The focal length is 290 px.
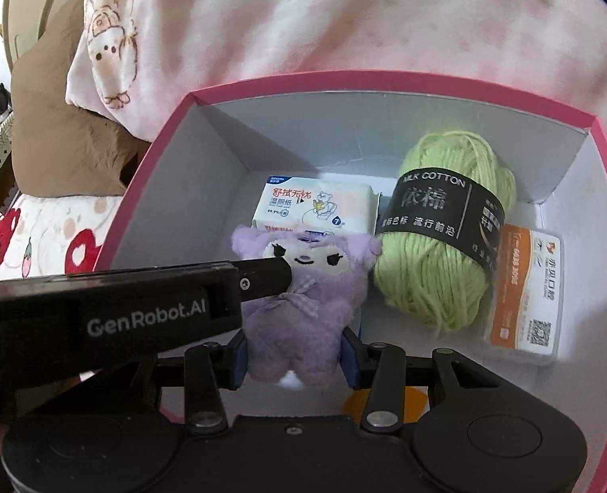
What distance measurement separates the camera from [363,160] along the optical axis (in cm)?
22.5

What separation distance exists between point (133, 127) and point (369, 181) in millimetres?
245

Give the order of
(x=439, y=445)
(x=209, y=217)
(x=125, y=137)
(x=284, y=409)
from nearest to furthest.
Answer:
(x=439, y=445) < (x=284, y=409) < (x=209, y=217) < (x=125, y=137)

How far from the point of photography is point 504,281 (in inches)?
5.98

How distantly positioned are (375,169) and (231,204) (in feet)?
0.43

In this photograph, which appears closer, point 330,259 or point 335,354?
point 335,354

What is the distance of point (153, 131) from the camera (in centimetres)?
26.2

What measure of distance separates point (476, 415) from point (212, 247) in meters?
0.23

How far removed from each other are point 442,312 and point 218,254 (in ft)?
0.62

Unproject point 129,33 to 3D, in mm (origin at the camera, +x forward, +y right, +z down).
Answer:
(178, -145, -188)

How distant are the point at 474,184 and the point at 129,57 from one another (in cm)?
28.5

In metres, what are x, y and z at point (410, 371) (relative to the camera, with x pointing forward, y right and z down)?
(0.082, 0.033, 0.037)

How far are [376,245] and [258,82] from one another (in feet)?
0.42

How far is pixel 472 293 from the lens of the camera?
0.13 m

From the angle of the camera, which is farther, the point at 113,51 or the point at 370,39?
the point at 113,51

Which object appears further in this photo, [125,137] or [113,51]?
[125,137]

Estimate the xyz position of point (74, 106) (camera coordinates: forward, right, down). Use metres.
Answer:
(0.267, -0.284, -0.185)

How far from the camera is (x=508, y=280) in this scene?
0.15m

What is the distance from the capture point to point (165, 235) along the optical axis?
201mm

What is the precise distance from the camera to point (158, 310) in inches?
2.56

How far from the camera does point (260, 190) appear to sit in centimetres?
27.1

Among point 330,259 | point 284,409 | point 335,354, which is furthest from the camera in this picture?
point 284,409

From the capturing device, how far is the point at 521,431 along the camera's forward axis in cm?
4.3
